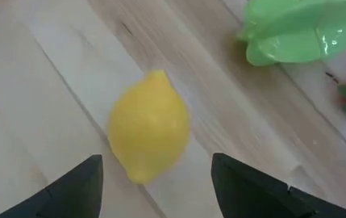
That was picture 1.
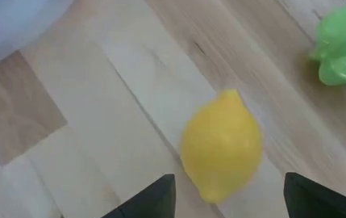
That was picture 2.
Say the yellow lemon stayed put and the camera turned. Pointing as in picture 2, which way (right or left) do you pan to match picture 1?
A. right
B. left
A
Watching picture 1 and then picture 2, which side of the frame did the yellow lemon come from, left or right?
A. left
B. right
A
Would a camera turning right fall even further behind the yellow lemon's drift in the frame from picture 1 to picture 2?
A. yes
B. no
B
